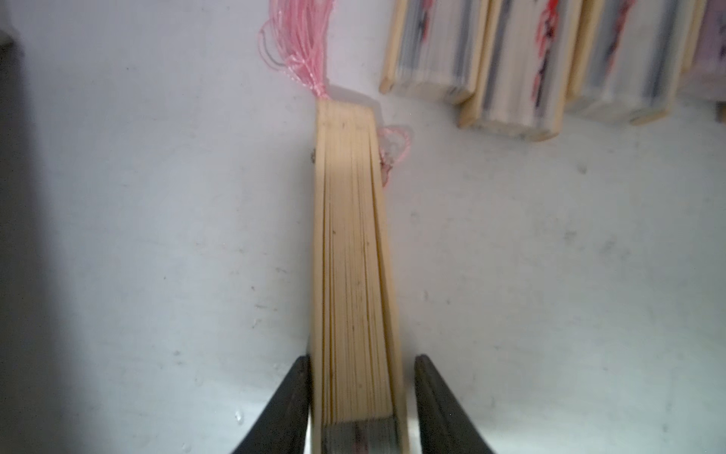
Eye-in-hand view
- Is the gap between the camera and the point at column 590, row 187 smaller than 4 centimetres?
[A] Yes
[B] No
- [B] No
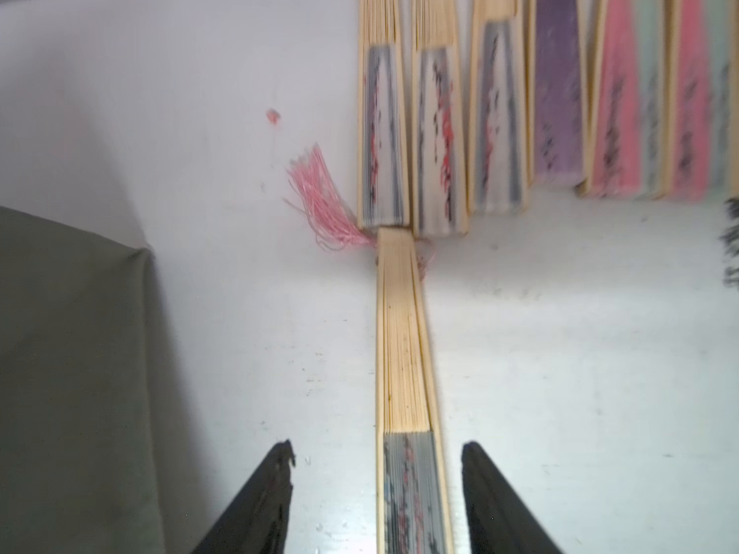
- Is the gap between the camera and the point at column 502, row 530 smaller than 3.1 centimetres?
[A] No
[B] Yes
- [A] No
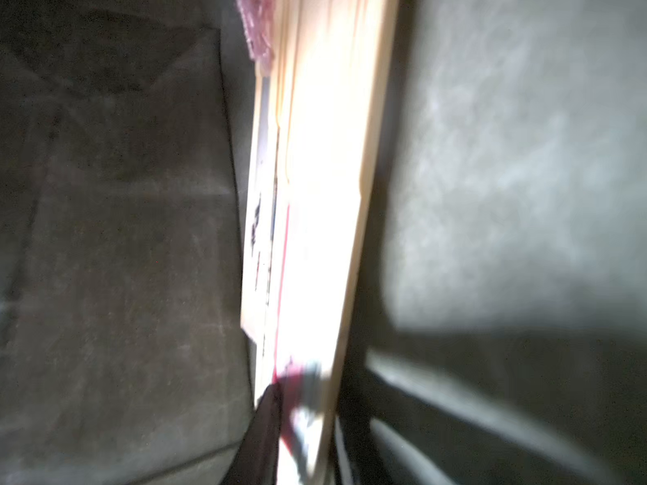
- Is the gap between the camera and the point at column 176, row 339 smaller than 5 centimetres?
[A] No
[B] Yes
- [A] No
